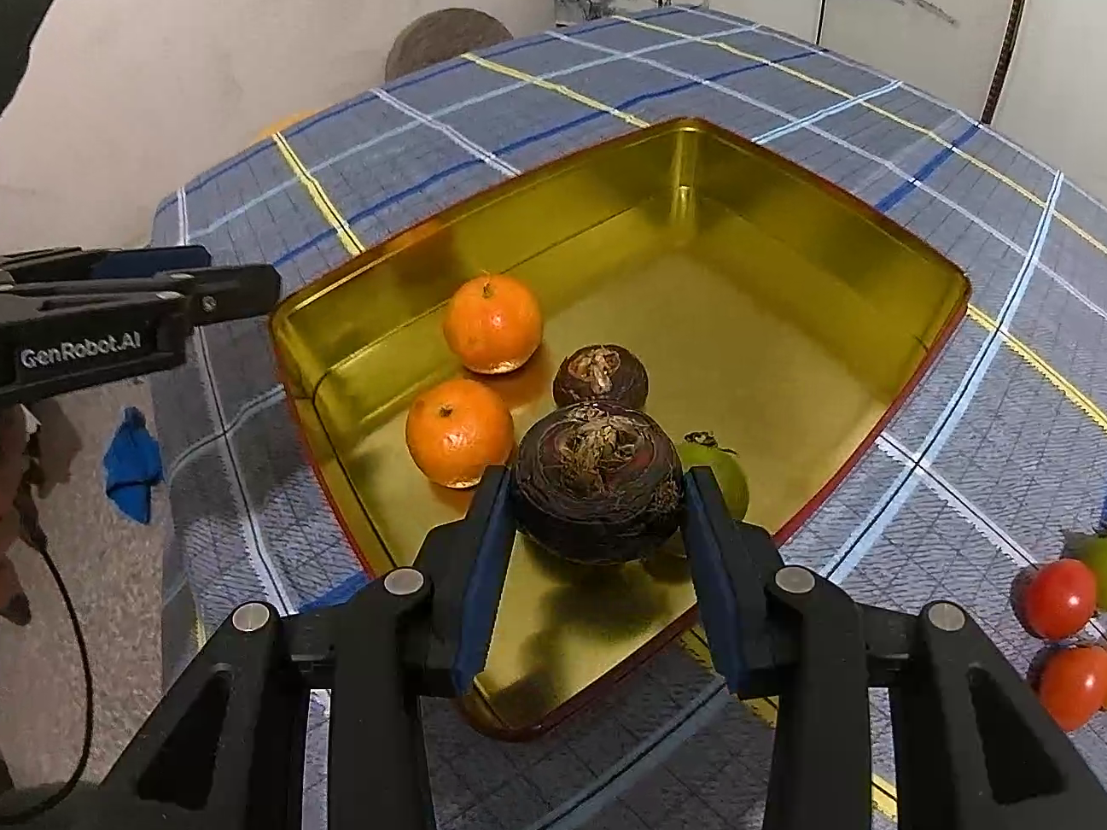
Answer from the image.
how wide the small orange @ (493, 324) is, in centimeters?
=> 3.9 cm
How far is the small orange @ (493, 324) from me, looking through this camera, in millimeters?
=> 195 mm
